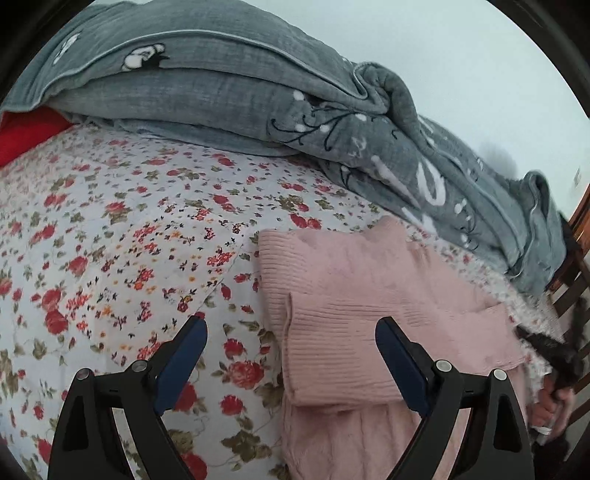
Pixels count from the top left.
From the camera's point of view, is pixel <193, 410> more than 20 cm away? no
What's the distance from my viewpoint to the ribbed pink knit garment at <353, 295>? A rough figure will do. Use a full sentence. By my estimate, the ribbed pink knit garment at <353, 295> is 18 cm from the camera.
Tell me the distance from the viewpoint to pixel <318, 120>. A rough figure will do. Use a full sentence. The z-distance from the camera to pixel <318, 120> is 28 cm.
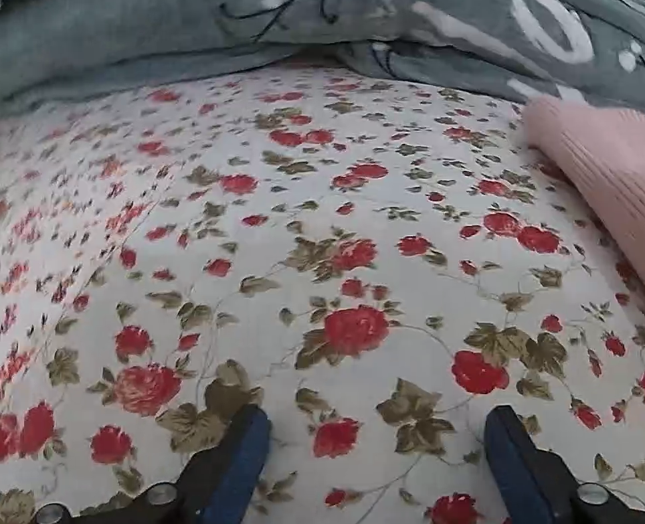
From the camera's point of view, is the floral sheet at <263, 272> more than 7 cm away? yes
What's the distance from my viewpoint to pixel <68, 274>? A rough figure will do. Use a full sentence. By my estimate, pixel <68, 274> is 15 cm from the camera.
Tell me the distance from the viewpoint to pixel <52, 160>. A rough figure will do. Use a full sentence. The z-distance from the camera to pixel <52, 160> is 24 cm.
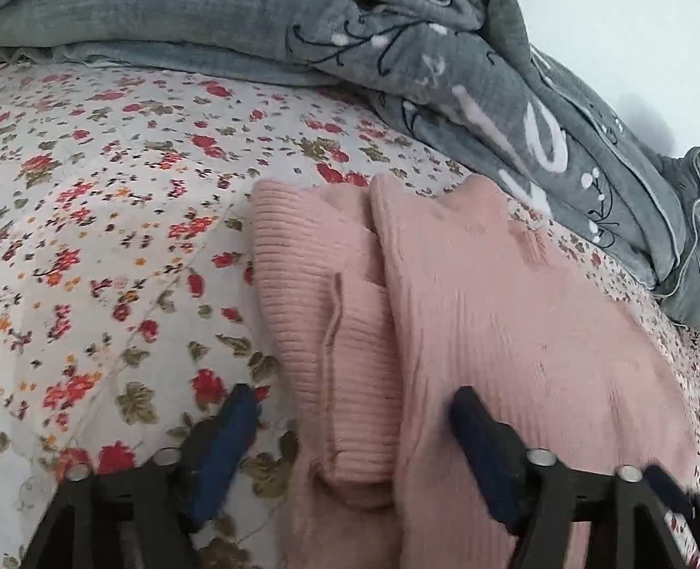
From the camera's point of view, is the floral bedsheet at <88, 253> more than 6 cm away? yes
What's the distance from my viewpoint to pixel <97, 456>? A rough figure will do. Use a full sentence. By my estimate, pixel <97, 456> is 7 cm from the camera.
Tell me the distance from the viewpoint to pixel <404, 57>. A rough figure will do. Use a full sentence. The z-distance from the camera to pixel <404, 57> is 25 cm.
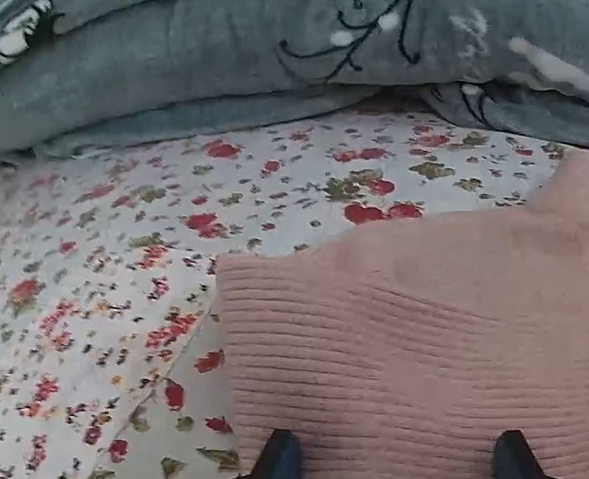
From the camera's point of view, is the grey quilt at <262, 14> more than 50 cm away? no
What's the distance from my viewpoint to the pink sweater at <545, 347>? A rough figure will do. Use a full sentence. By my estimate, the pink sweater at <545, 347> is 12 cm from the camera.
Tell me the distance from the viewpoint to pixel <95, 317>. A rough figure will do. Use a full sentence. The z-distance from the camera to pixel <95, 317> is 18 cm.
